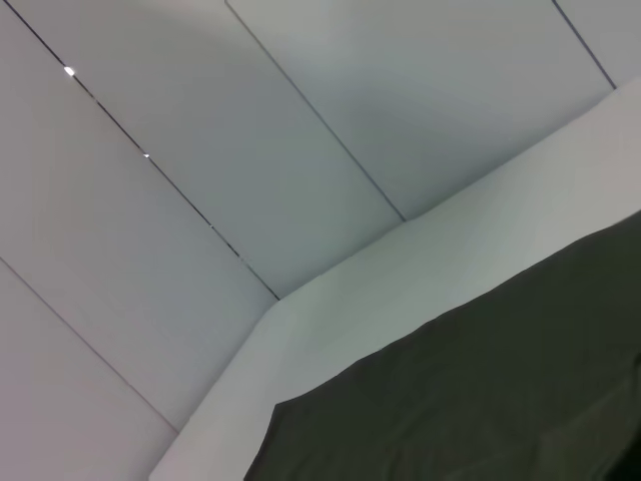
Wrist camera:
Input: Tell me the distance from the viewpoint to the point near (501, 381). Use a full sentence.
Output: From where the picture was taken, the point near (501, 381) is about 0.49 m away.
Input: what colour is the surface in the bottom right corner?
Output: It's a very dark greenish grey.
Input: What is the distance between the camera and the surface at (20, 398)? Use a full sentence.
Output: Looking through the camera, the surface at (20, 398) is about 0.92 m away.
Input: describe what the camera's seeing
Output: A tilted view of pale grey panels with thin seams, a plain white band next to them, and a dark, fabric-like surface at the lower right.
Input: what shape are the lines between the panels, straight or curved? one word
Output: Straight
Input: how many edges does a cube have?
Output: A cube has 12 edges.
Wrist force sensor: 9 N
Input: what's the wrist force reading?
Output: The wrist force sensor reads 9 N.
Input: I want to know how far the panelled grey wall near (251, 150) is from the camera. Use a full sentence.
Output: Looking through the camera, the panelled grey wall near (251, 150) is about 1.17 m away.
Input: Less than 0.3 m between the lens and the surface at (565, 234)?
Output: No
